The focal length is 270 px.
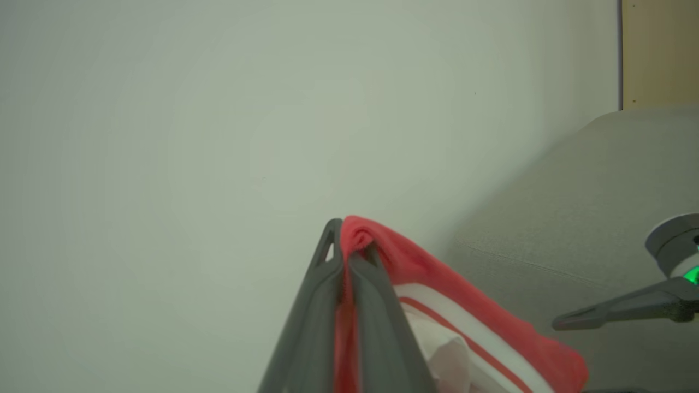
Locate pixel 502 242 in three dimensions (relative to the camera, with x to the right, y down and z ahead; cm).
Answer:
(30.0, 10.3, 51.9)

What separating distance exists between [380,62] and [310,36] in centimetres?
16.0

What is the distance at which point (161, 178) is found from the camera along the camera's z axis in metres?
0.381

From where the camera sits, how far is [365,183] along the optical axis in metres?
0.586

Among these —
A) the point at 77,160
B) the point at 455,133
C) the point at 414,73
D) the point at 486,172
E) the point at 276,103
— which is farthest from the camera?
the point at 486,172

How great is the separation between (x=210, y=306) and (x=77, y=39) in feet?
1.390

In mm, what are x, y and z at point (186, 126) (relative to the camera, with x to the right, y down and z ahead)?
(-240, -93, 387)

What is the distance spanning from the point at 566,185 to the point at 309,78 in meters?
0.615

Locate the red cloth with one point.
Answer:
[464,305]

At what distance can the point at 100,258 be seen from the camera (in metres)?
0.359

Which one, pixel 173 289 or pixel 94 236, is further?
pixel 173 289

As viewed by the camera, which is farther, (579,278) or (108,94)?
(579,278)

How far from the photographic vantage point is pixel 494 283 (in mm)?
504

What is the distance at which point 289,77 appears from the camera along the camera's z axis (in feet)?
1.501

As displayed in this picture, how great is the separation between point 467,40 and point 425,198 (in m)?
0.424

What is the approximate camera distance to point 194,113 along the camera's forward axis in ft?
1.277

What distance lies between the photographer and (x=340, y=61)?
50.3cm

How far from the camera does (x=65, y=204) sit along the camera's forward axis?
1.066 ft
